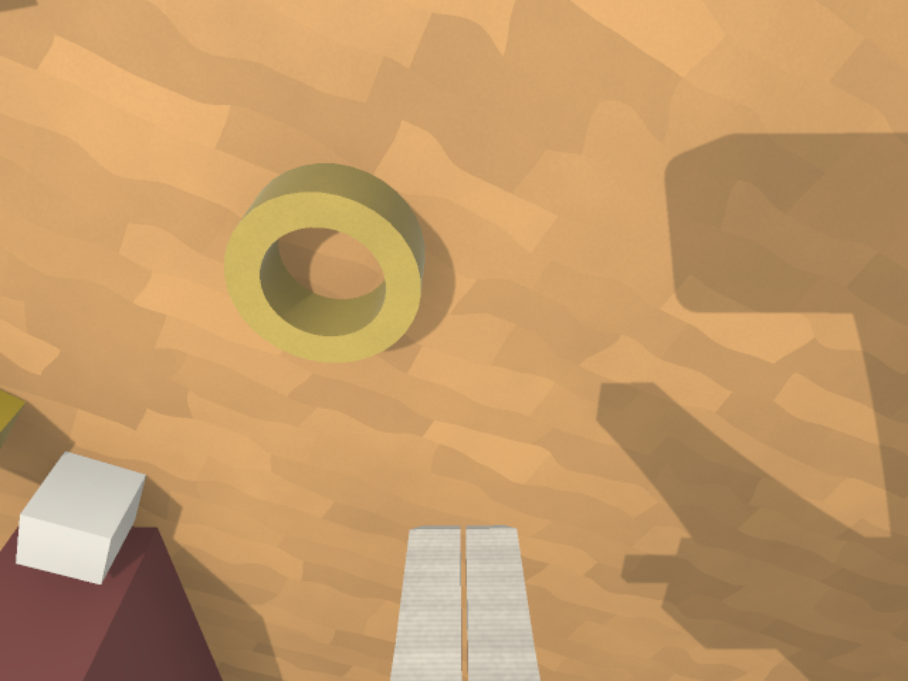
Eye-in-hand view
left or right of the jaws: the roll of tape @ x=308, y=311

left

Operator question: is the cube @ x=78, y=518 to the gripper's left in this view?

yep

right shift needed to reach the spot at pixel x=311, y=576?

nope

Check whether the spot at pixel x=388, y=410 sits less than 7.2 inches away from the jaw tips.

yep

